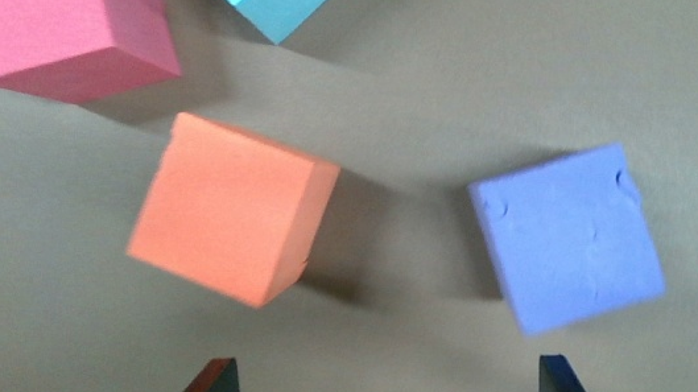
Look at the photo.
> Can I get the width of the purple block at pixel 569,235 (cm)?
6.3 centimeters
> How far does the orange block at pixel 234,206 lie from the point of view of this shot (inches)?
7.9 inches
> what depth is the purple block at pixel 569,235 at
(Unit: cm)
20.5 centimeters
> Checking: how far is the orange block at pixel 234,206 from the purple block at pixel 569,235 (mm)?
134 millimeters
